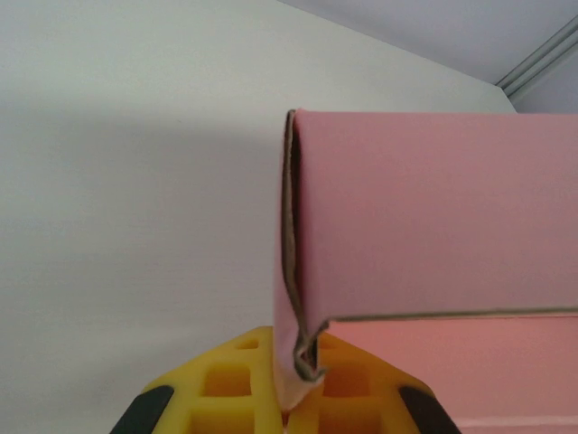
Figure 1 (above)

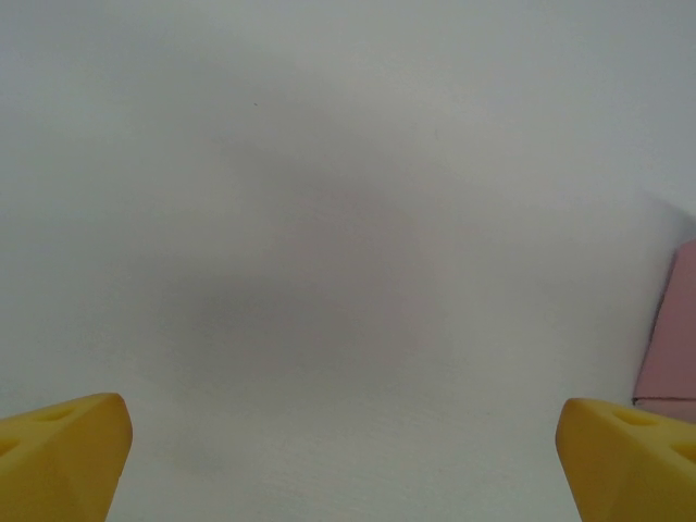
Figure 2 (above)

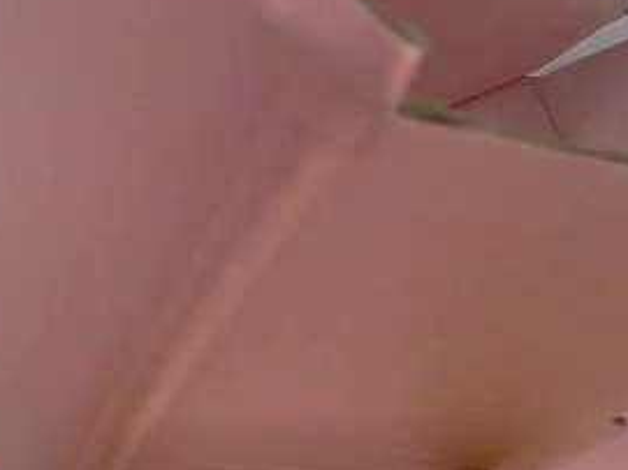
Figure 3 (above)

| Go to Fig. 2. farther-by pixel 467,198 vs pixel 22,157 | 4.6 cm |
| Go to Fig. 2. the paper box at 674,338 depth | 20.9 cm |
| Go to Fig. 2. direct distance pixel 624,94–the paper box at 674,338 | 16.3 cm |
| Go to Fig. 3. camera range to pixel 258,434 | 7.9 cm |
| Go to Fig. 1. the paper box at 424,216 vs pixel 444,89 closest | The paper box at 424,216 |
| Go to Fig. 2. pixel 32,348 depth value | 16.0 cm |
